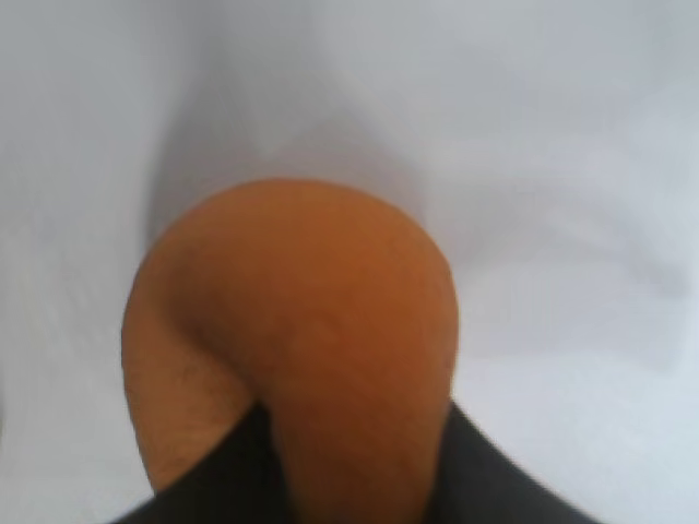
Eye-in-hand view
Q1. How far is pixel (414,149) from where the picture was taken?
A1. 11.4 cm.

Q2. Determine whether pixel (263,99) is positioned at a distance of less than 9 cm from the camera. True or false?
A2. False.

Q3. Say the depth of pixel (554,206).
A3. 11.2 cm.

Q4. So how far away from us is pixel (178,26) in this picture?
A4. 11.6 cm.

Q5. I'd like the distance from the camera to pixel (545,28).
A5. 10.3 cm.

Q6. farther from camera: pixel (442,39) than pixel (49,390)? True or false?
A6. False.

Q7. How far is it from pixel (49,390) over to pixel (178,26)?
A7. 10.6 cm.

